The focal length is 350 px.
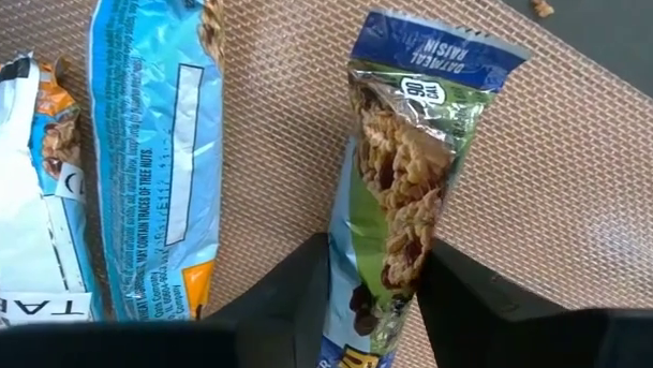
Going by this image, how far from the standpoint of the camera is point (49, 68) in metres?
0.09

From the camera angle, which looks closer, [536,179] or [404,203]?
[404,203]

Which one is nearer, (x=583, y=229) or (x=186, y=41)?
(x=186, y=41)

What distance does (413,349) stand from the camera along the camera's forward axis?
0.390ft

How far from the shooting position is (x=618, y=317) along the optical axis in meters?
0.04

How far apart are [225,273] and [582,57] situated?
121 millimetres

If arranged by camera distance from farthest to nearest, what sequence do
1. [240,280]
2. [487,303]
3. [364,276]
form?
[240,280], [364,276], [487,303]

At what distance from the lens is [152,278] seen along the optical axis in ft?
0.30

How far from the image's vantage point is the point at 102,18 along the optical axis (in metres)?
0.07

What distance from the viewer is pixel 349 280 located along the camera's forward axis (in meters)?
0.09

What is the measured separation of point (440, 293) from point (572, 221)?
0.06 metres

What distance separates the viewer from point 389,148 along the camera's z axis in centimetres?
7.4

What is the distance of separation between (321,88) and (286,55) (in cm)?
1.3

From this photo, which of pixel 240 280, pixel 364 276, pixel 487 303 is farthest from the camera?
pixel 240 280

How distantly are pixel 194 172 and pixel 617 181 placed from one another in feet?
0.39

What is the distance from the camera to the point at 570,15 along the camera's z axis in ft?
0.28

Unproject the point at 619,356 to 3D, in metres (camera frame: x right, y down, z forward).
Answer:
(0.031, 0.018, 0.035)

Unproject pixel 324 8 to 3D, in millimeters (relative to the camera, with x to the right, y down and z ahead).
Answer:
(-1, -46, 90)

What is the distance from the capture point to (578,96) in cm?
9.1

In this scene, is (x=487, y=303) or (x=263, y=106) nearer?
(x=487, y=303)

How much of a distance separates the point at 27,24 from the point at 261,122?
0.07 metres

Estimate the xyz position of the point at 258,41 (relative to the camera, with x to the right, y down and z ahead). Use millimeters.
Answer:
(-18, -38, 93)

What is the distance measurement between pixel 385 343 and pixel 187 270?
5.7 cm
